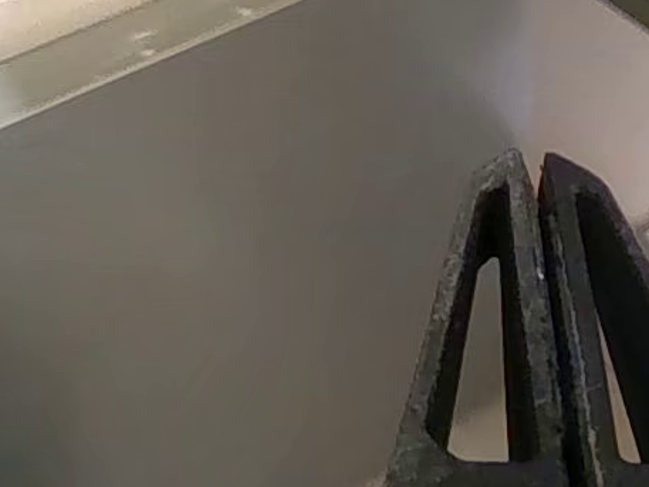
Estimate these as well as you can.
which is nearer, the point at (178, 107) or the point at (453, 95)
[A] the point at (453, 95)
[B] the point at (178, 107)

[B]

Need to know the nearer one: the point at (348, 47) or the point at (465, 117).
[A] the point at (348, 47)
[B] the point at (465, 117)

[A]

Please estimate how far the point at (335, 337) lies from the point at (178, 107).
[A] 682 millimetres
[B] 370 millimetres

[B]

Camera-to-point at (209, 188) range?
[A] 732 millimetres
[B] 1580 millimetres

[A]

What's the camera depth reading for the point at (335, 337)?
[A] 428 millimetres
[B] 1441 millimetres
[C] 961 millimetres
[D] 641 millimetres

[C]

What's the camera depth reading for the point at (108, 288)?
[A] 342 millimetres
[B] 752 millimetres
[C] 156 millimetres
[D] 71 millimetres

[B]

